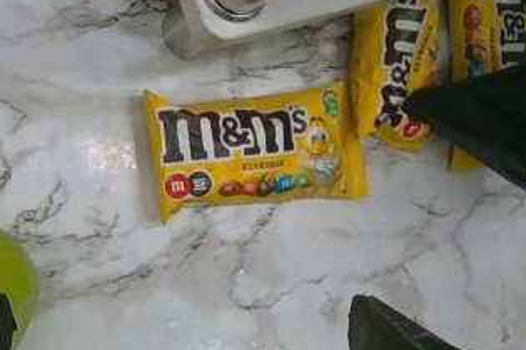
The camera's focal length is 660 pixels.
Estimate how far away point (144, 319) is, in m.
0.33
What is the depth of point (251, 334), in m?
0.35
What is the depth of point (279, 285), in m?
0.35
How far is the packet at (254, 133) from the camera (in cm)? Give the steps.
Physical span: about 5.2 cm
Edges: (250, 98), (263, 200)
Apparent span = sqrt((263 - 250)^2 + (200 - 98)^2) = 103 px
Depth = focal length * physical span / apparent span = 660 * 5.2 / 103 = 33.3 cm
